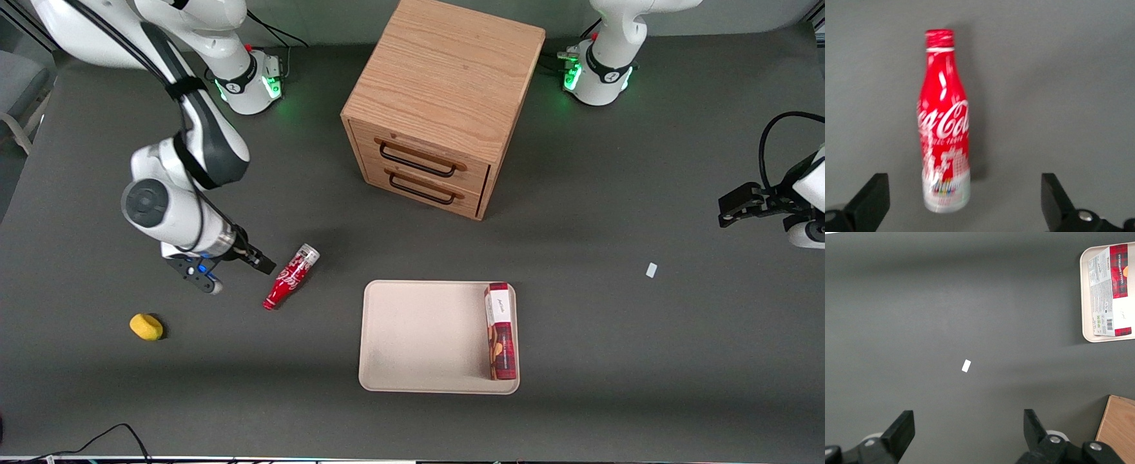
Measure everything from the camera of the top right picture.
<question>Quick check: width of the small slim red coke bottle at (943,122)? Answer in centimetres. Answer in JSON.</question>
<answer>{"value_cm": 4.7}</answer>
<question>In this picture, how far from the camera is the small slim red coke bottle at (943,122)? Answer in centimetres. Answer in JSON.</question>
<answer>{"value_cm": 23.1}</answer>
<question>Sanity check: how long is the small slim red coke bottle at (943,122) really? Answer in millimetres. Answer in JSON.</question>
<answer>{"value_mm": 175}</answer>
